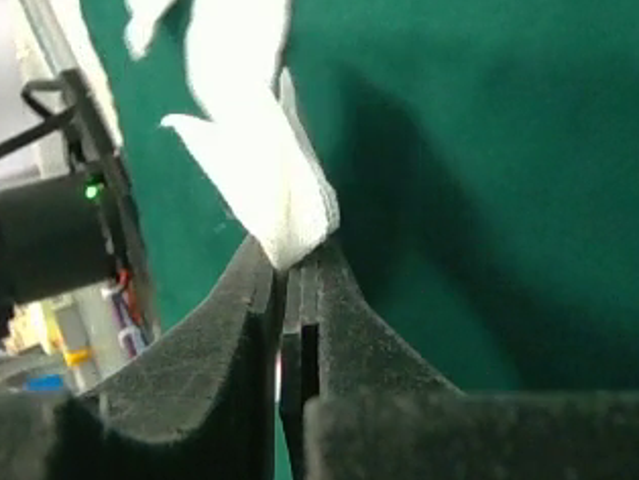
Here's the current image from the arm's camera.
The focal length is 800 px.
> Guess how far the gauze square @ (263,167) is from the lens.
Looks like 0.139 m.
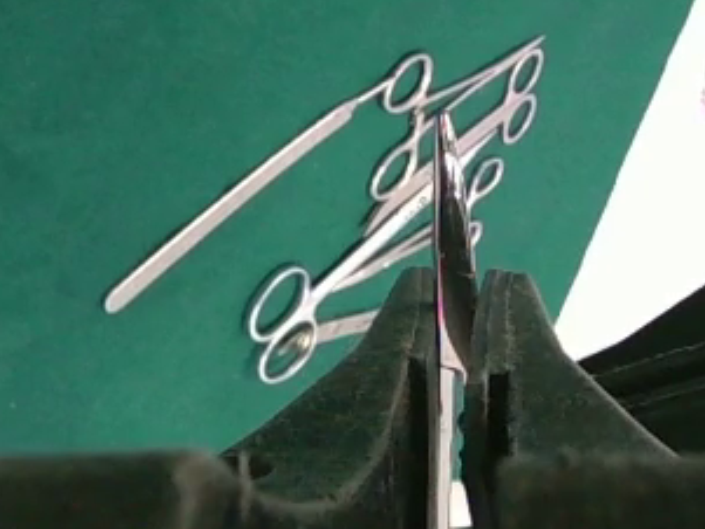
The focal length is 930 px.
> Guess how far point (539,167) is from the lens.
Looks like 0.506 m.
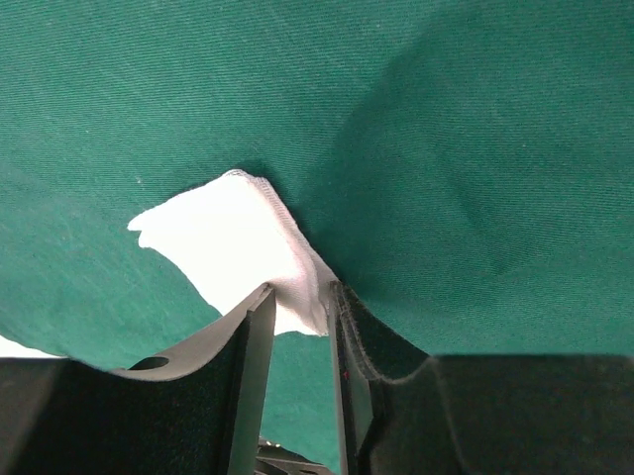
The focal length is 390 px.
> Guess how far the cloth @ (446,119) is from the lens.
Looks like 0.095 m.
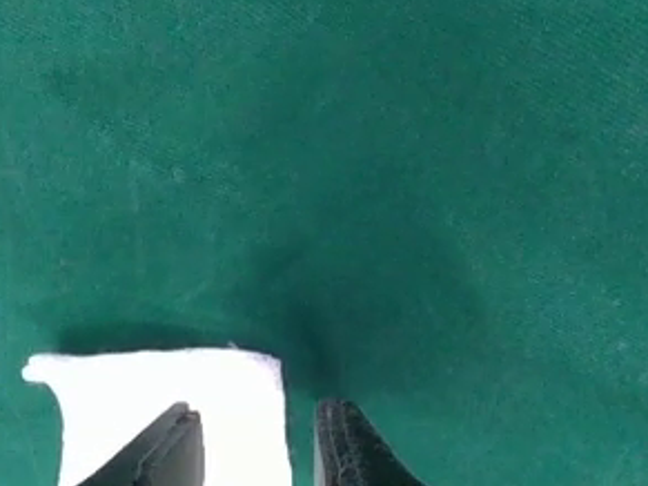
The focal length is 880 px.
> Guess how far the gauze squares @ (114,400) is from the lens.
Looks like 0.165 m.
